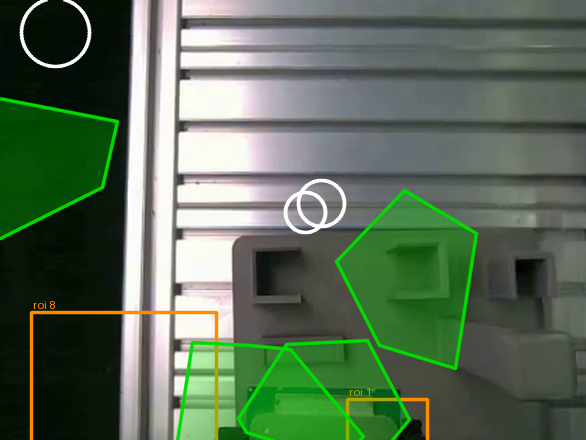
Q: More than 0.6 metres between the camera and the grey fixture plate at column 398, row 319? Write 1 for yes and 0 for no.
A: 0
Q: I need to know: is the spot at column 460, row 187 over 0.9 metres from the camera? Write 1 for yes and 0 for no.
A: 0
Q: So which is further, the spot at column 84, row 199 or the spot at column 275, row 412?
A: The spot at column 84, row 199 is the more distant one.
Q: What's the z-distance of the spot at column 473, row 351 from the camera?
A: Its depth is about 0.290 metres.
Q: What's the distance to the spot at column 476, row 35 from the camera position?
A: It's 0.391 metres away.
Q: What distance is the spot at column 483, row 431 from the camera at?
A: About 0.346 metres.
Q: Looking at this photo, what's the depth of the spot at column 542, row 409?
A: Estimated at 0.348 metres.
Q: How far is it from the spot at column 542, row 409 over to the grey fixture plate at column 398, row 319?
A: ~0.118 metres
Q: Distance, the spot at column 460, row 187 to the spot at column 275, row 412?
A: 0.274 metres or so.
